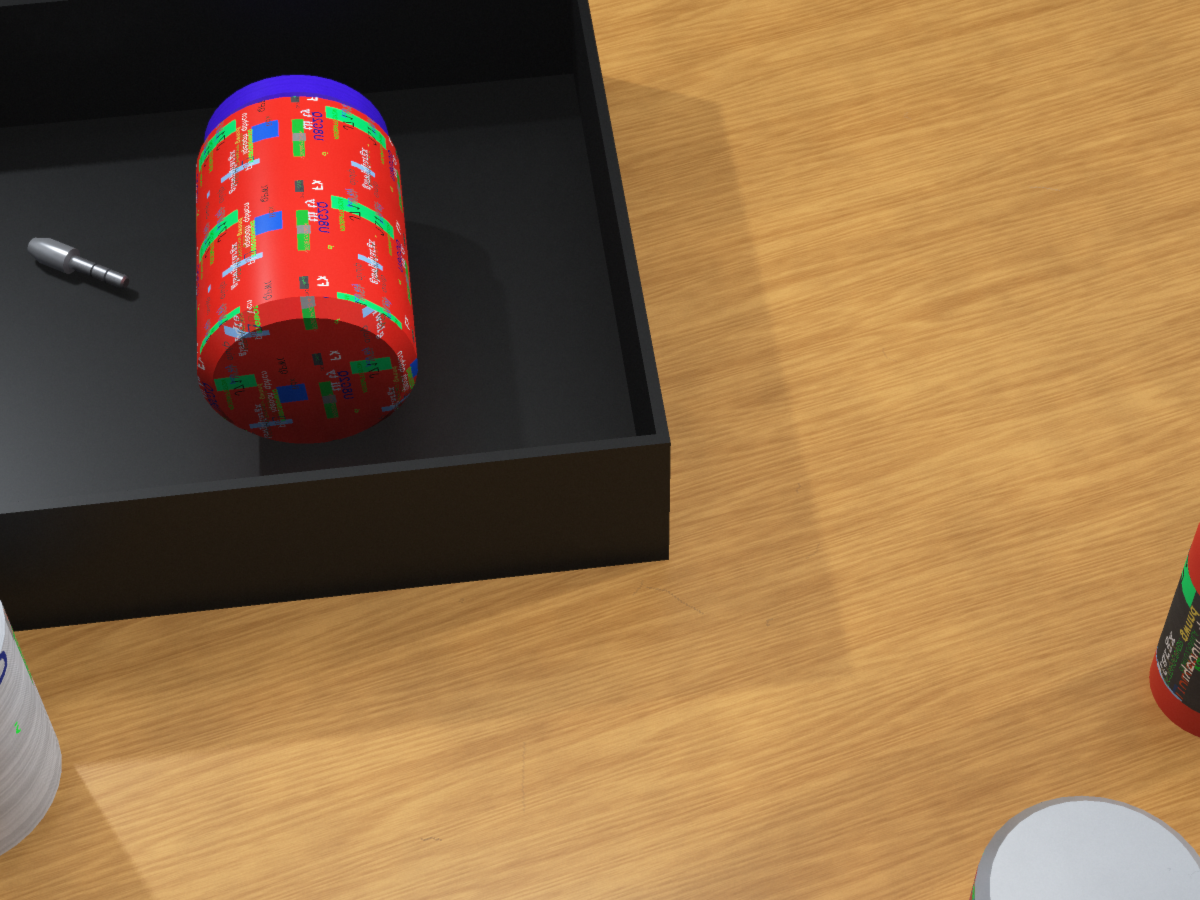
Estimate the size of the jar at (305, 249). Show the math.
True size ≈ 16.1 cm
Edge pixels: (304, 75), (308, 443)
Apparent size = √((308 − 304)² + (443 − 75)²) = 368 px
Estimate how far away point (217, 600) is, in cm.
84.1
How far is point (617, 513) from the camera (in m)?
0.83
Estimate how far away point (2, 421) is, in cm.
90.5
